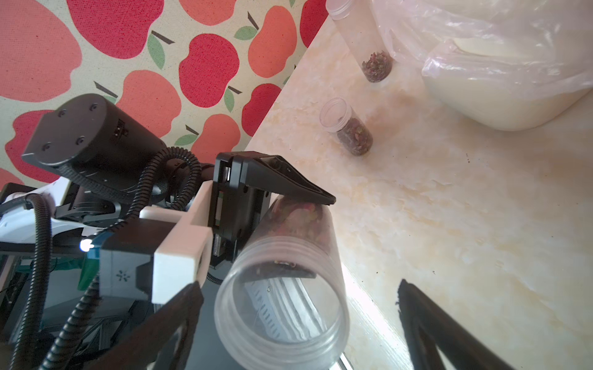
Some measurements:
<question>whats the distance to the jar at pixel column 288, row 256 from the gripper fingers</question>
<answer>18 mm</answer>
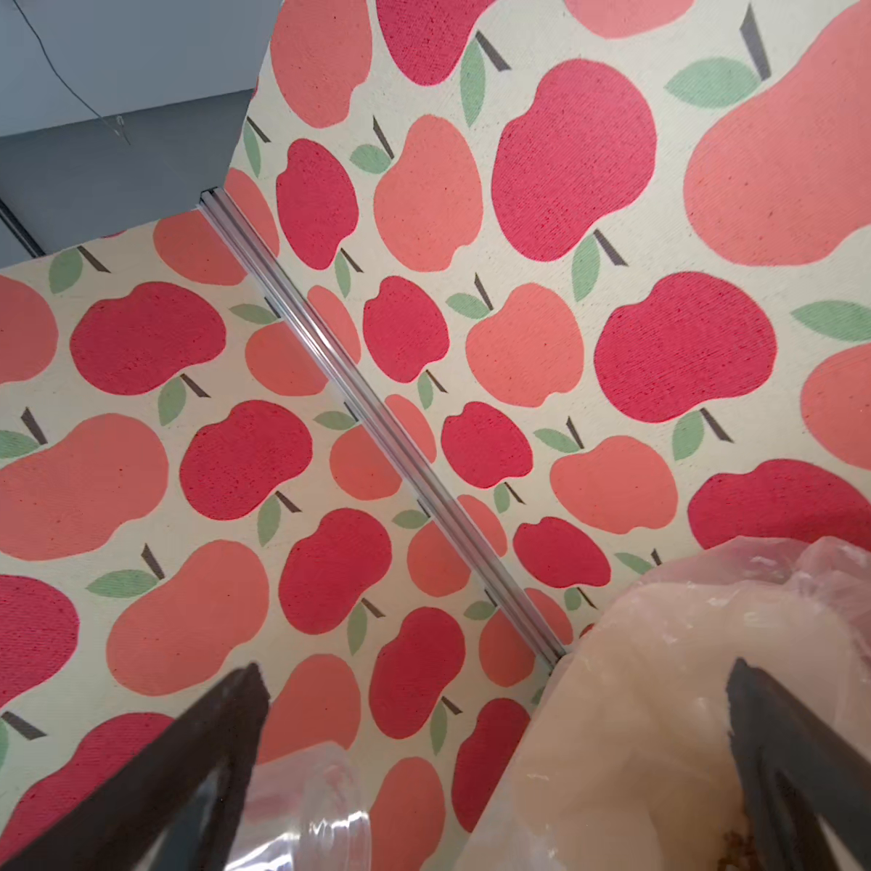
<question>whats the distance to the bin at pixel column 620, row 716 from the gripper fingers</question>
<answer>378 mm</answer>
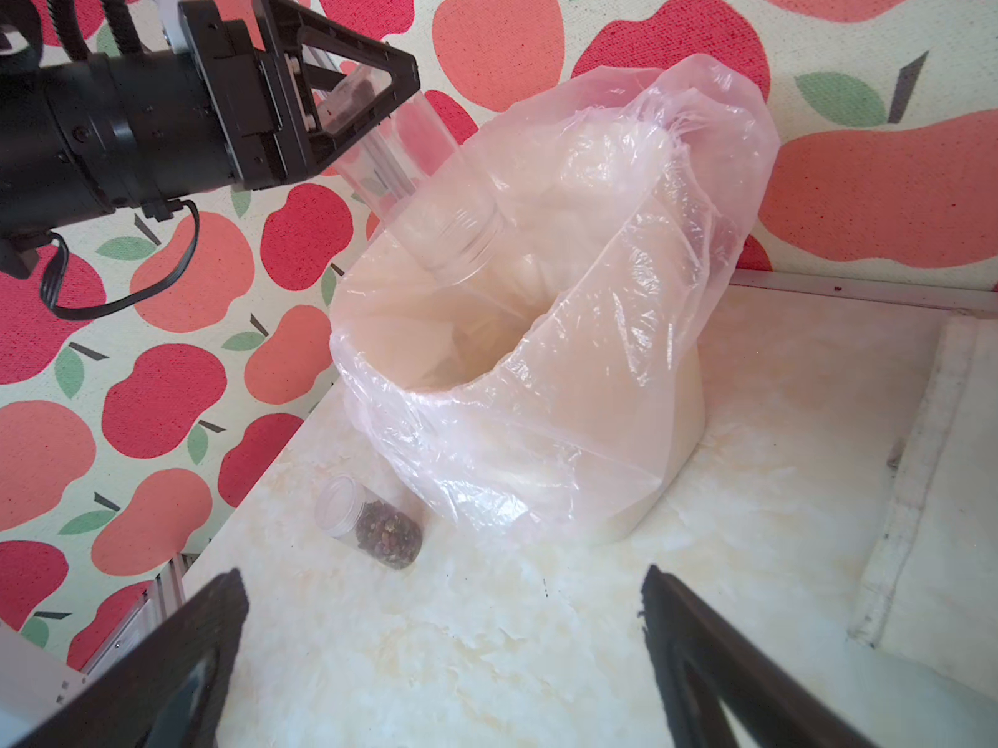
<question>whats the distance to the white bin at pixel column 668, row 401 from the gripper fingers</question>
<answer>140 mm</answer>
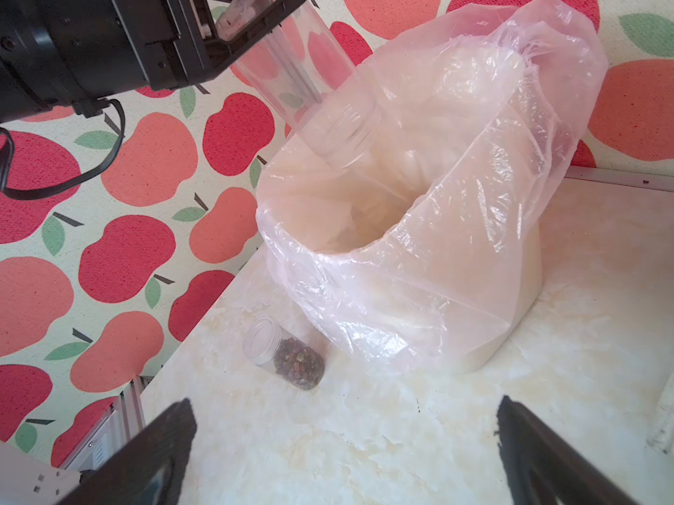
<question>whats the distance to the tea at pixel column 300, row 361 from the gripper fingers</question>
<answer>371 mm</answer>
